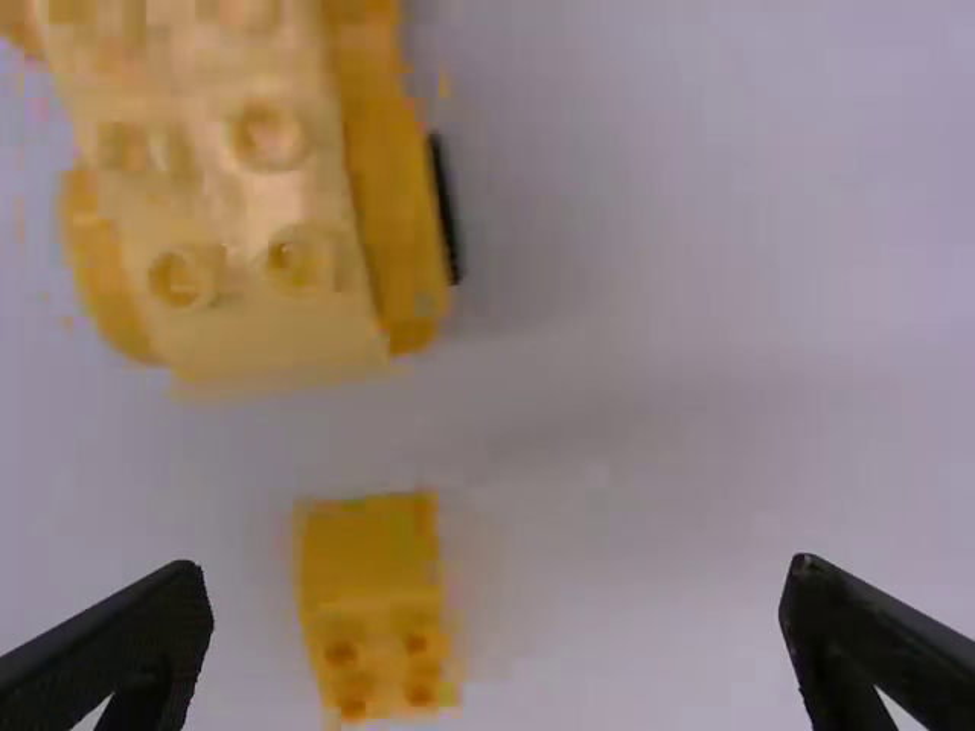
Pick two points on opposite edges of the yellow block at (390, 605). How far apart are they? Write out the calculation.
True size ~ 2.9 cm
Opposite edges: (297, 617), (446, 599)
Size in pixels = sqrt((446 - 297)**2 + (617 - 599)**2) = 150 px
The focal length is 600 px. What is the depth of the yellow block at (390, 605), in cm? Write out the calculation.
Depth = focal length * true size / size in pixels = 600 * 2.9 / 150 = 11.6 cm
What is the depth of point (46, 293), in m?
0.11
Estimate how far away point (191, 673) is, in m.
0.09
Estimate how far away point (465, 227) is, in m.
0.11
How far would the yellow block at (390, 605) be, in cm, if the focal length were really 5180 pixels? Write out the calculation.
Depth = focal length * true size / size in pixels = 5180 * 2.9 / 150 = 100.1 cm
